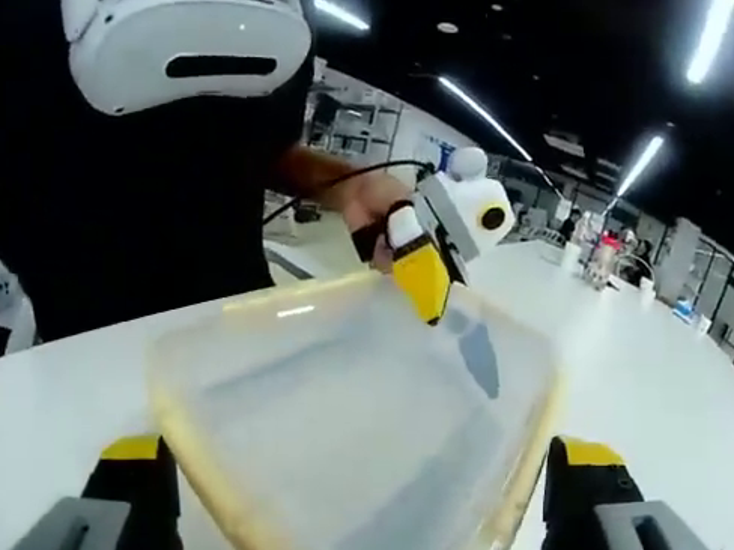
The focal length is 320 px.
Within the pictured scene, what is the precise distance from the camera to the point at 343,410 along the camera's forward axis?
0.634 feet

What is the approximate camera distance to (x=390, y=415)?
0.197 meters

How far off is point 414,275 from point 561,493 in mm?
134

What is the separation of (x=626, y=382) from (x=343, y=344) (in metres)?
0.395

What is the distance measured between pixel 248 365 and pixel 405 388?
11.7 cm

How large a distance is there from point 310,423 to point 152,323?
167 millimetres

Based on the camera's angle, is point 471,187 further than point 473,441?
Yes

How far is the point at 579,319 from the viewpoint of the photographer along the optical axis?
0.499 metres

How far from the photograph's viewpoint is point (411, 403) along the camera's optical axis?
211 millimetres

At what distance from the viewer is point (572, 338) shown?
0.402m

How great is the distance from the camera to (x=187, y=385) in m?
0.178

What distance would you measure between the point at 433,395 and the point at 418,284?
102 millimetres

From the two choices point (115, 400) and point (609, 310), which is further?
point (609, 310)

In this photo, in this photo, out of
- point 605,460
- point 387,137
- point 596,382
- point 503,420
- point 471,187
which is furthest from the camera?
point 387,137

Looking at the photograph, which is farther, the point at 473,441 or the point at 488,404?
the point at 488,404

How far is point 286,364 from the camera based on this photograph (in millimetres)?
221

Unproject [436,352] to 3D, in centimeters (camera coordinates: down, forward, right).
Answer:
(6.9, 27.6, 6.4)

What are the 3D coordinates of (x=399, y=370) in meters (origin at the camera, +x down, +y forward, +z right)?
(0.075, 0.242, 0.026)

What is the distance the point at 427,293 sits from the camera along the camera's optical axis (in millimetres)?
166

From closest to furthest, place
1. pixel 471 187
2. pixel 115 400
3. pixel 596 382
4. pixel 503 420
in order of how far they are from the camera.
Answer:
pixel 115 400, pixel 503 420, pixel 471 187, pixel 596 382

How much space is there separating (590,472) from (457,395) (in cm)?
17.0

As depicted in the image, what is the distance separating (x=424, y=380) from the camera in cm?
23.7

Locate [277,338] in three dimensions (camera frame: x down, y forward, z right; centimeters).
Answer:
(5.1, 24.4, -7.2)
